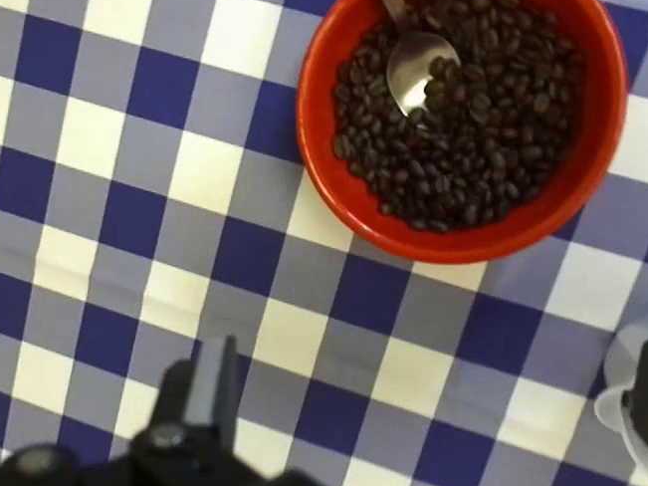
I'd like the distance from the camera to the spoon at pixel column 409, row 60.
about 16.4 inches
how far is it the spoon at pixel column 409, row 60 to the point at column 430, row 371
about 7.5 inches
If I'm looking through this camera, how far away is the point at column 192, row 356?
about 19.2 inches
